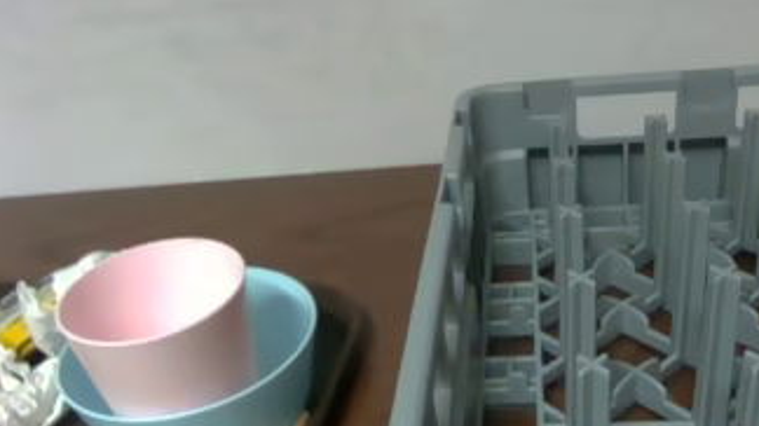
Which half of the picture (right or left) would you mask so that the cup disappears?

Left

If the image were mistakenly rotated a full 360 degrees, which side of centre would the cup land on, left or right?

Left

